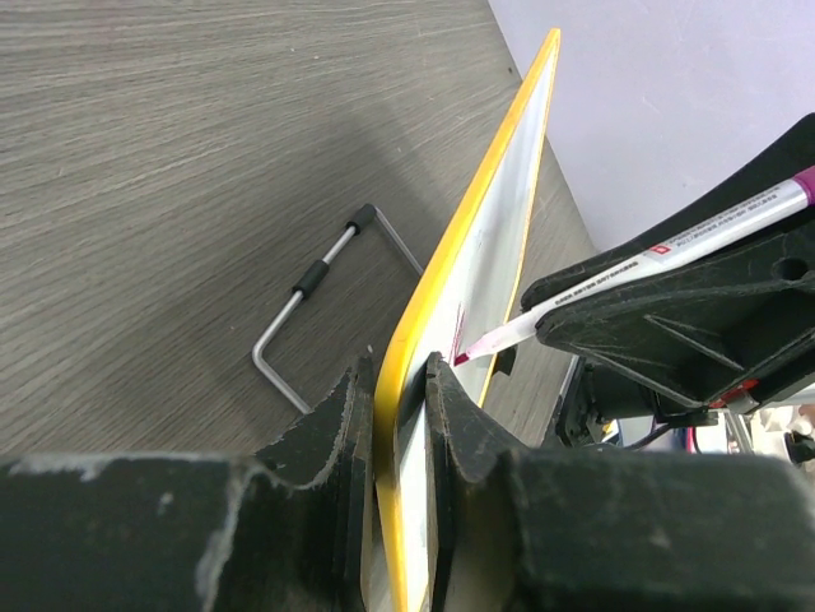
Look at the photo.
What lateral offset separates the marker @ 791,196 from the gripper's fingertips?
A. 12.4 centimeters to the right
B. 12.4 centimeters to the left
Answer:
A.
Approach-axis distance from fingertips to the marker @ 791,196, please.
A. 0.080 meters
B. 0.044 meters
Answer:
B.
